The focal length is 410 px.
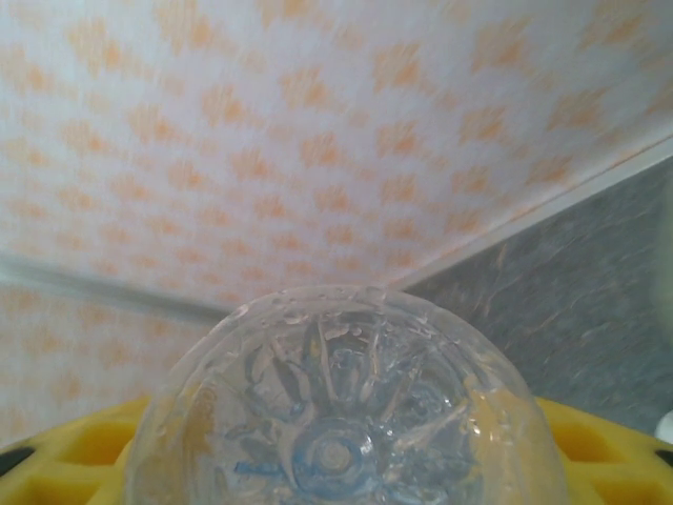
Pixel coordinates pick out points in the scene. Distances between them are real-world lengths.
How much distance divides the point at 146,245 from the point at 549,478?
745 mm

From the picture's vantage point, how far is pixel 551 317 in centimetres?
48.7

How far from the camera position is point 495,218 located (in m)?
0.599

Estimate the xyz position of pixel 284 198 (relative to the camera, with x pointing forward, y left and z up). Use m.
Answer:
(0.579, 0.079, 0.071)

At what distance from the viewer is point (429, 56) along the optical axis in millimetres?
383

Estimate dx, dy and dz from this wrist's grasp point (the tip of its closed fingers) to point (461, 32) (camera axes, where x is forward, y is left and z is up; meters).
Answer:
(0.267, -0.106, 0.227)

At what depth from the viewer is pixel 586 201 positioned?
50.5 centimetres

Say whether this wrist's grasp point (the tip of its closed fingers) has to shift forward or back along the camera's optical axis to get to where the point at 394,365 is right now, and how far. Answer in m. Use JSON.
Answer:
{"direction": "back", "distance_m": 0.017}

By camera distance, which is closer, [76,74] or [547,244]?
[76,74]

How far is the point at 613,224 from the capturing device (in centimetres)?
45.7

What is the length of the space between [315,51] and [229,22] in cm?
7.9

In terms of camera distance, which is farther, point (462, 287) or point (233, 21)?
point (462, 287)

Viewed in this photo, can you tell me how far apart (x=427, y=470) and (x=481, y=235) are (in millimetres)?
600

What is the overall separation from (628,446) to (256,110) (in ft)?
1.457

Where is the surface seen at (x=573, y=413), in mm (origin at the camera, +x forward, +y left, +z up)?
(76, -43, -31)

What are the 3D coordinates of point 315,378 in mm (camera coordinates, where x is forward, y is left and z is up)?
(75, 5, -24)

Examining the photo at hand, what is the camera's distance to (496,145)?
47.7cm

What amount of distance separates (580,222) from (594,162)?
0.245 feet

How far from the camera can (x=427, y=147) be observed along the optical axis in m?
0.485

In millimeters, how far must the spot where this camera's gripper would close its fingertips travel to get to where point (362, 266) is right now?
654

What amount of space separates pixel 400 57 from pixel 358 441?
0.383 meters

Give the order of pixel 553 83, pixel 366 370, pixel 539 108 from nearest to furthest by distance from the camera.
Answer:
pixel 366 370 → pixel 553 83 → pixel 539 108

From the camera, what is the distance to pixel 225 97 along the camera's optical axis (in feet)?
1.411

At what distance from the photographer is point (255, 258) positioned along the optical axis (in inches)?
28.89

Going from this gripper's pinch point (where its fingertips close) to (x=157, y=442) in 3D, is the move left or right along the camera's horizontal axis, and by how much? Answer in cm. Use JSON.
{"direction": "left", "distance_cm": 3.0}

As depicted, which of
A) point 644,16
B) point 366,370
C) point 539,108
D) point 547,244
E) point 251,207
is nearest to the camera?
point 366,370

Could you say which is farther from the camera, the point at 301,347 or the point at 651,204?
the point at 651,204
